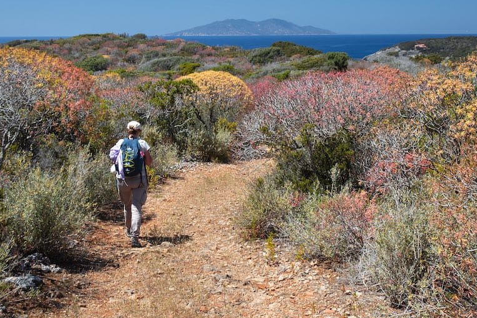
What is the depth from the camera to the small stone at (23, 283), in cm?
448.8
